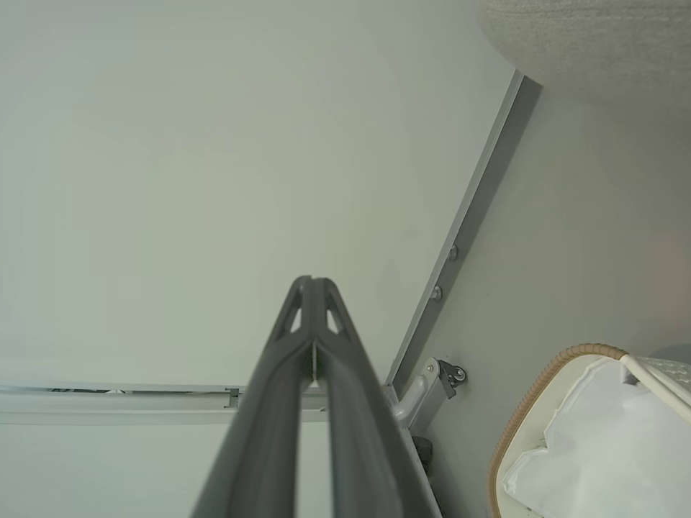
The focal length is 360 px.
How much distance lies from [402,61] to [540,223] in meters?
0.349

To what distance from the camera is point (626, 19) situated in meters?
0.178

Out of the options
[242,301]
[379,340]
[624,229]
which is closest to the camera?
[624,229]

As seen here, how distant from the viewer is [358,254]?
72.5 cm

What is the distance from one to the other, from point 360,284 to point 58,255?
0.583 metres

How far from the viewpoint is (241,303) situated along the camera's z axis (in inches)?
28.57

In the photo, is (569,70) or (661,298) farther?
(661,298)

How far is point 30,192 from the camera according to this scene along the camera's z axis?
505 millimetres

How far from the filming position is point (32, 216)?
0.524m

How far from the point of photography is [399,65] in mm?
553

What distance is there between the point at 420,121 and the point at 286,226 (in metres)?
0.295

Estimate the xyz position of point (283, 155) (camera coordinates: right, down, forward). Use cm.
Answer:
(-10.3, -17.4, 58.7)

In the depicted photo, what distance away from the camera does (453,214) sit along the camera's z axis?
0.720m

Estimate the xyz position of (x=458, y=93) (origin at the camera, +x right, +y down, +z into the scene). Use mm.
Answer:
(182, -269, 596)

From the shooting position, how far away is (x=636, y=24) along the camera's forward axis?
0.175 meters

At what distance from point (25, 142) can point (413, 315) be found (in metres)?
0.809

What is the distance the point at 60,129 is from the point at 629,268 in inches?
32.24

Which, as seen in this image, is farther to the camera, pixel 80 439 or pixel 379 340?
pixel 379 340

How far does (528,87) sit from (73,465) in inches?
41.90

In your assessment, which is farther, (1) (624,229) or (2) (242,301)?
(2) (242,301)

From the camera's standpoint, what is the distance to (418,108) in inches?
23.48

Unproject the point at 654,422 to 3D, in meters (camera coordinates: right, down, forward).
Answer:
(0.322, 0.171, 0.393)

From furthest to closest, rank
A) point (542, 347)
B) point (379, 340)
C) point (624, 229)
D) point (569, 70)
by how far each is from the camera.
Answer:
point (379, 340) > point (542, 347) > point (624, 229) > point (569, 70)
